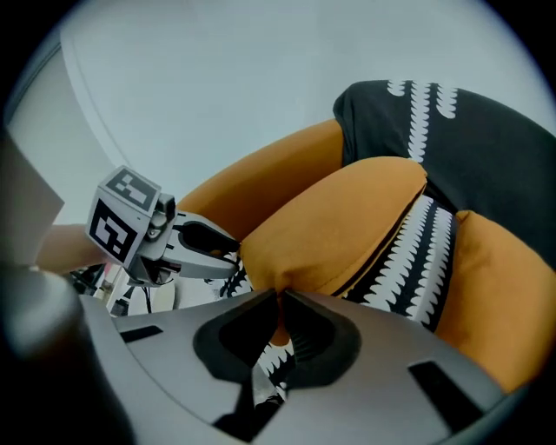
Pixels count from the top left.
Not the pixel distance, the real one: how far is point (241,171) from point (277,194)?
About 11 cm, straight-line.
Does point (277,194) fall at a range of less than 60 cm from the camera?
yes
Estimate the distance between the camera and point (241,171).
28 cm from the camera.
Report the point-to-point distance between point (188,211) and point (313,181).
Around 33 cm, point to point.
Need to know how much deeper point (313,181) is than point (189,210).
Approximately 13 cm.
